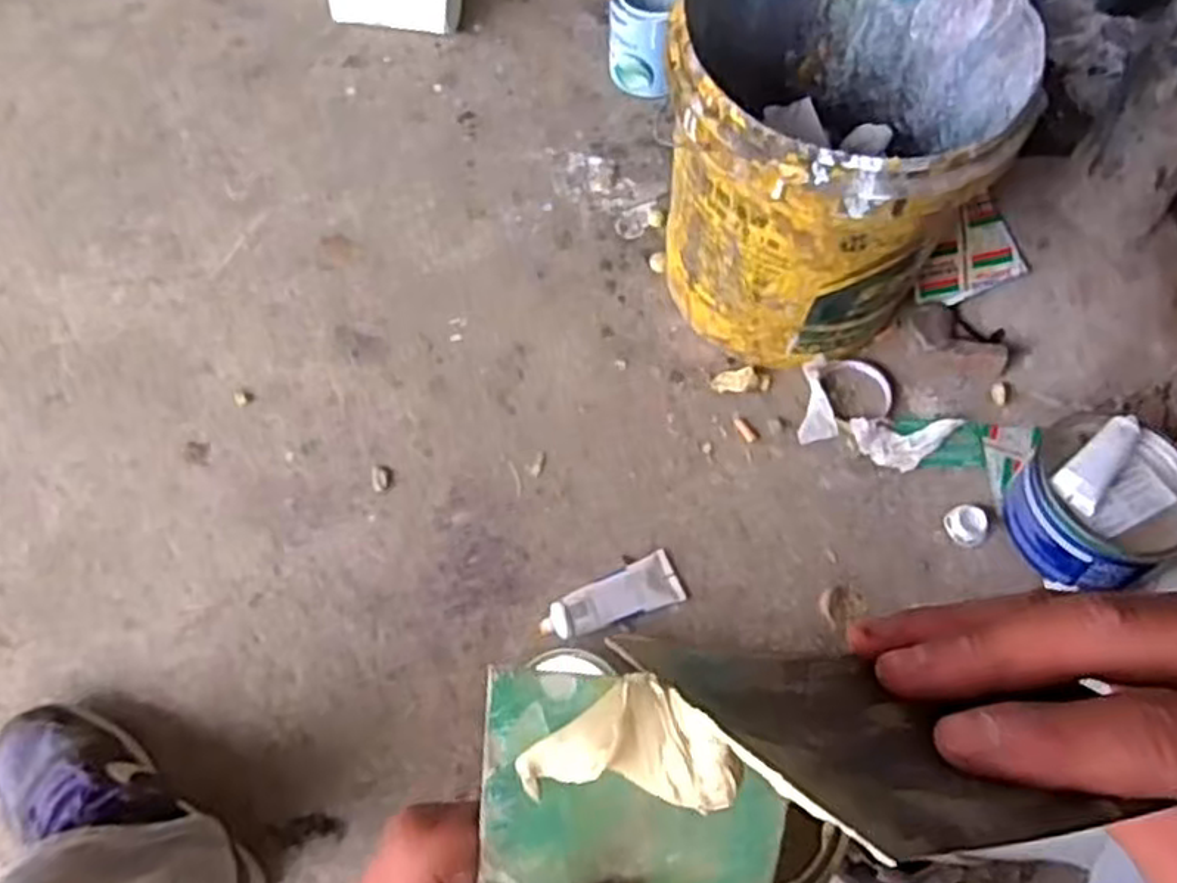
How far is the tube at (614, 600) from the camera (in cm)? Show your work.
Edge pixels: (542, 633), (675, 568)
Physical span ≈ 13.9 cm
Span in the image = sqrt((675 - 542)^2 + (633 - 568)^2) = 148 px
Focal length ≈ 920 px
Depth = focal length * physical span / span in the image = 920 * 13.9 / 148 = 86.4 cm
